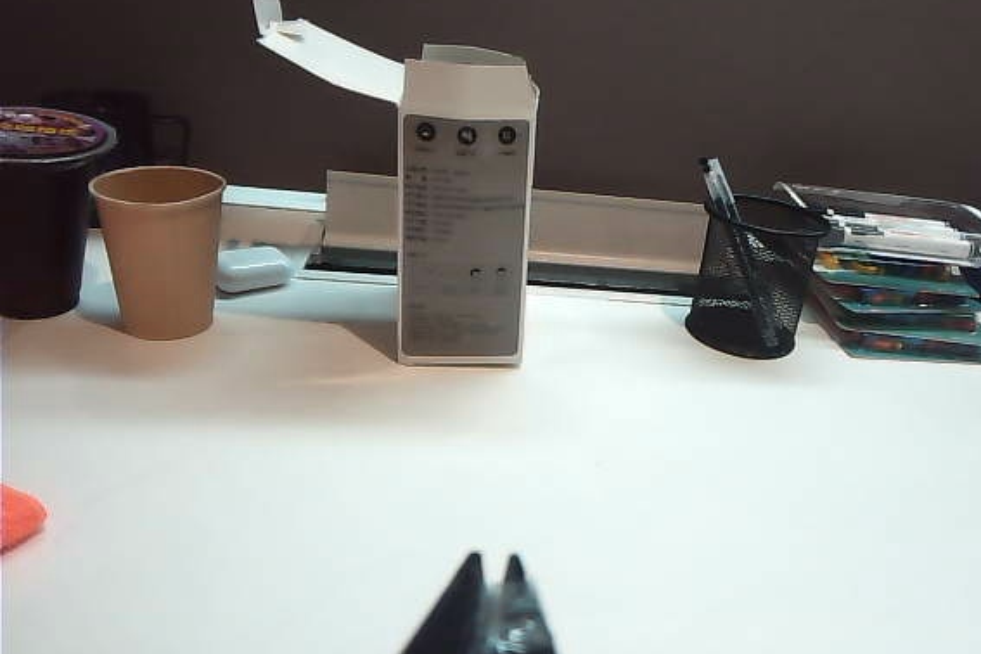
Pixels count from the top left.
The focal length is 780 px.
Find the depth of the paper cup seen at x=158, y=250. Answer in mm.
467

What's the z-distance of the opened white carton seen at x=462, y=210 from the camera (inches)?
18.3

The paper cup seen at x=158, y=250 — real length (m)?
0.110

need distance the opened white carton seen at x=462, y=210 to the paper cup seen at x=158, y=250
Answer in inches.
7.1

